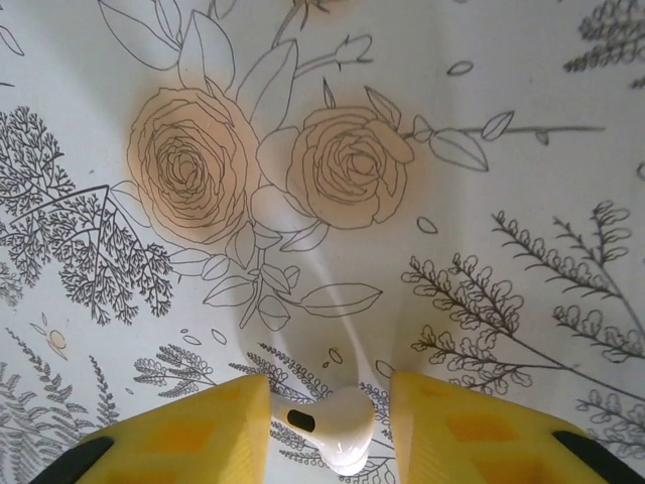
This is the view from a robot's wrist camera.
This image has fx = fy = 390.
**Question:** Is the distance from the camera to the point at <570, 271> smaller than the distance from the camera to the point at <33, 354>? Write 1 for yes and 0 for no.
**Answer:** 1

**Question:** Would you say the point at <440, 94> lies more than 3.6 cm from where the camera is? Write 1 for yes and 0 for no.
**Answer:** 1

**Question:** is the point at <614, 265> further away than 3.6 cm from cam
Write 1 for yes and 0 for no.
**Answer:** 1

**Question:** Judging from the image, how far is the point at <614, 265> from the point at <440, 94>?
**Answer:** 4.4 cm

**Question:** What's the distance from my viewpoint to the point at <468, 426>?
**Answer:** 7.1 cm

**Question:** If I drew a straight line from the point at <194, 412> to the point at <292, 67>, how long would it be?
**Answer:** 7.0 cm

